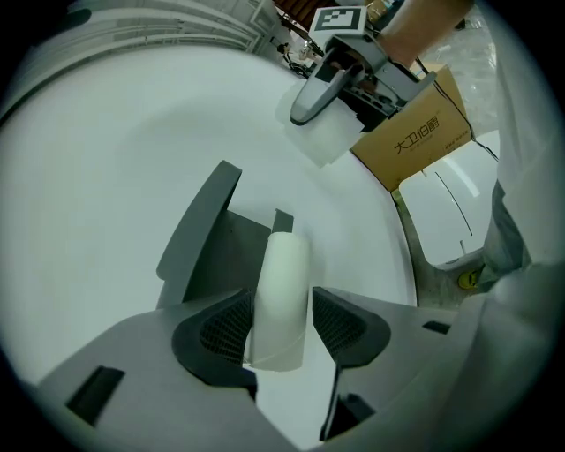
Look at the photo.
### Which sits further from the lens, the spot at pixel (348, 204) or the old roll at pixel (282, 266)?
spot at pixel (348, 204)

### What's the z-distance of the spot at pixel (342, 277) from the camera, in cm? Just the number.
27.1

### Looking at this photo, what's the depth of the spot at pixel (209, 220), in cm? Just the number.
8.0

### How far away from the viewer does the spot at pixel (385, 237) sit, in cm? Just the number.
51.3

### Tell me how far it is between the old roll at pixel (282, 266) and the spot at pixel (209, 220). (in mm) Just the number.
60

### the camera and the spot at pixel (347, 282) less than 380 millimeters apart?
yes

